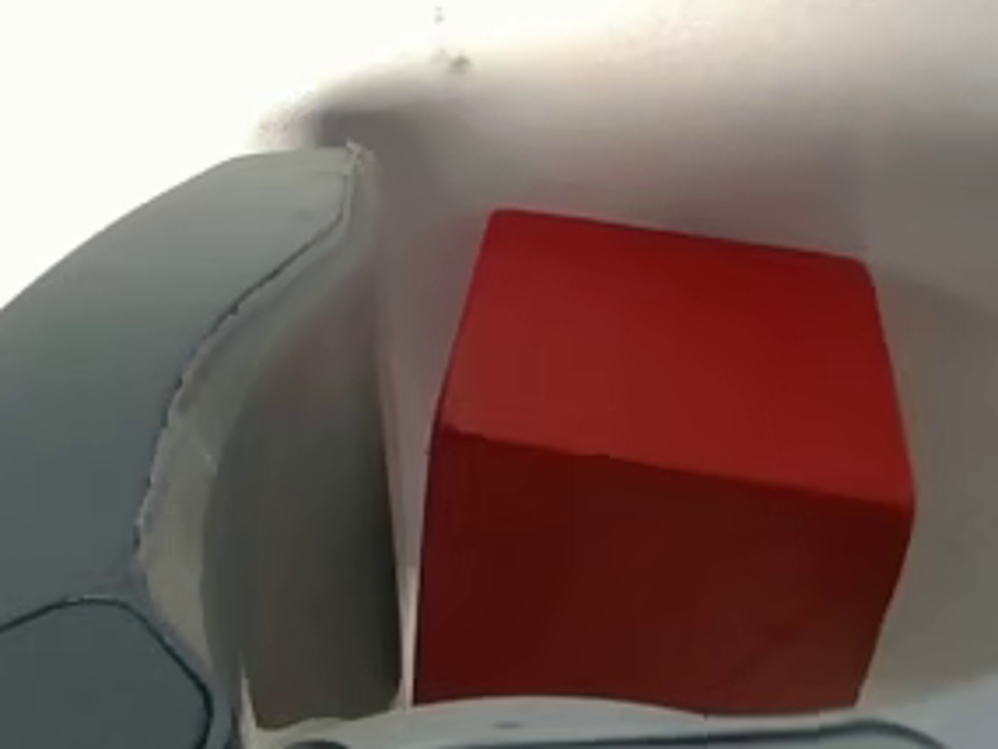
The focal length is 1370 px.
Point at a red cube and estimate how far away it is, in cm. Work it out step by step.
Position in the image: (670, 495)
Opposite edges: (434, 452), (912, 493)
Size in the image = √((912 - 434)² + (493 - 452)²) = 480 px
Physical size ≈ 3.9 cm
Distance = focal length · physical size / size in the image = 1370 · 3.9 / 480 = 11.1 cm
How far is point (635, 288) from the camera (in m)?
0.13
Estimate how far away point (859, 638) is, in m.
0.12
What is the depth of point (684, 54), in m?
0.13
